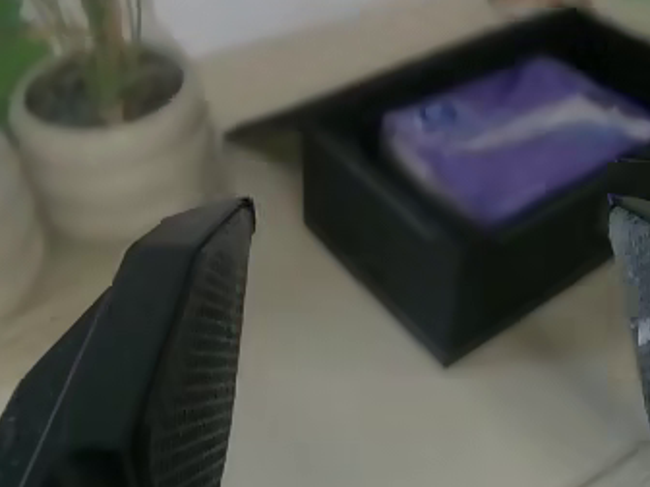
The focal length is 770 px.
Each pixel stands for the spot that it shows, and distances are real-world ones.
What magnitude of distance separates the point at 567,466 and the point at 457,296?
8.2 centimetres

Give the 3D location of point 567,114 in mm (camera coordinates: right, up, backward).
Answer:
(130, 69, -403)

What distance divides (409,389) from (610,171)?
136mm

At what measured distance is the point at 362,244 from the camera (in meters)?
0.382

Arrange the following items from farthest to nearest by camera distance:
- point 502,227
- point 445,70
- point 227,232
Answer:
point 445,70 → point 502,227 → point 227,232

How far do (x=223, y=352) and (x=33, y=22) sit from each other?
1.090ft

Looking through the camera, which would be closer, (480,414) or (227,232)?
(227,232)

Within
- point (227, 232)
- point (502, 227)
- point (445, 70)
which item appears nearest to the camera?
point (227, 232)

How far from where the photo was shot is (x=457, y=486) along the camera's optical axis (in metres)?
0.316

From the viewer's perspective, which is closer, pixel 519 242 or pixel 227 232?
pixel 227 232

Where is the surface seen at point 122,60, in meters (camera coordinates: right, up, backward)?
(-0.107, 0.097, -0.405)

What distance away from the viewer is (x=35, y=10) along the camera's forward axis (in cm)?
36.5

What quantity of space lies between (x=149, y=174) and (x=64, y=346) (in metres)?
0.353

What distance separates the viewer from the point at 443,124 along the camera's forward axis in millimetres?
395

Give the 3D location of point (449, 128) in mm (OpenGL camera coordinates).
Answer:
(65, 60, -394)

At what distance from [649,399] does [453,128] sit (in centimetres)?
31.1

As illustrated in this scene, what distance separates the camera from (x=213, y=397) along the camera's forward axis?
8.2 cm

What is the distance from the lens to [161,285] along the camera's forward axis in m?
0.075

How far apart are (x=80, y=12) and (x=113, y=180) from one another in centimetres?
8.8

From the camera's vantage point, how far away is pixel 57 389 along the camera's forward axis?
6.9cm

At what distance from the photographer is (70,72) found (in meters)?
0.393

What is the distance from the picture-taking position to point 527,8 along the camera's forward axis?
1.951ft
